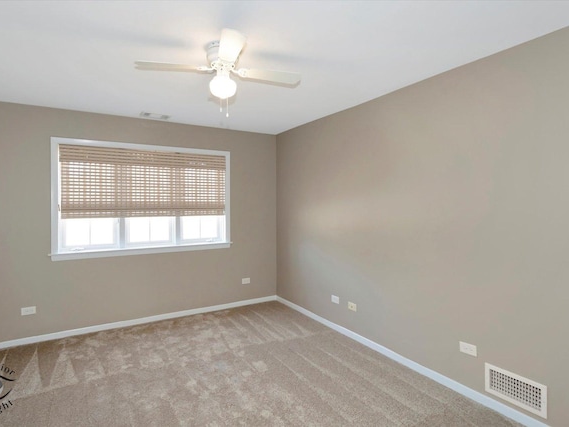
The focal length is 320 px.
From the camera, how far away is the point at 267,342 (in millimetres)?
3595

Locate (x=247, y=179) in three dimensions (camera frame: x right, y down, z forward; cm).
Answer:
(-57, -52, 491)

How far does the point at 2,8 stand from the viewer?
5.73 ft

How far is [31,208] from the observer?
3.49 meters

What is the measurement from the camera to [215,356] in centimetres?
326

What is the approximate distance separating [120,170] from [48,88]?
121 centimetres

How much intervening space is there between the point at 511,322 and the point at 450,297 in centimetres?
46

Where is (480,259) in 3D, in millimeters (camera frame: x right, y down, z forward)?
(1514, 356, 2563)

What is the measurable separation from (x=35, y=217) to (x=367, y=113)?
12.5 ft

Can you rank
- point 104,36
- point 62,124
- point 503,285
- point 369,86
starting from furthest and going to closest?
1. point 62,124
2. point 369,86
3. point 503,285
4. point 104,36

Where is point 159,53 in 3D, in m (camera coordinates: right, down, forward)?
(-0.91, -1.16, 2.33)

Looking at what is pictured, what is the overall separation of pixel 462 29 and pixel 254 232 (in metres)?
3.61

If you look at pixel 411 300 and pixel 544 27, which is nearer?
pixel 544 27

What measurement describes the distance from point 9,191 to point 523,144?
15.5ft

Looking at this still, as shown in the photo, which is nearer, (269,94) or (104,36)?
(104,36)

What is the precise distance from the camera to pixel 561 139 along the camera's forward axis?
7.00 ft

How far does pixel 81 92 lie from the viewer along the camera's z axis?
3.08 m

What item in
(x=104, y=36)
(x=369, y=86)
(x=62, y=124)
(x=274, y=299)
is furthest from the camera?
(x=274, y=299)

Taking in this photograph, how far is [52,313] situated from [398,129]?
4.25 meters

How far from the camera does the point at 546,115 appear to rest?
2.19 metres

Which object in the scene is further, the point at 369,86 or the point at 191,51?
the point at 369,86

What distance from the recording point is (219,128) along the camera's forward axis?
464cm

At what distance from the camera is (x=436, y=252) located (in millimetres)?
2883
